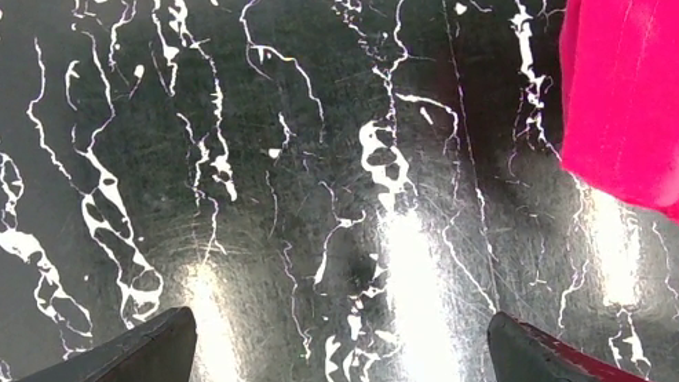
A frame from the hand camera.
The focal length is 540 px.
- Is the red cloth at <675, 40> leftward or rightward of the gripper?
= right
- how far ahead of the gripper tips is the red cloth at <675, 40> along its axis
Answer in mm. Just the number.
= 67
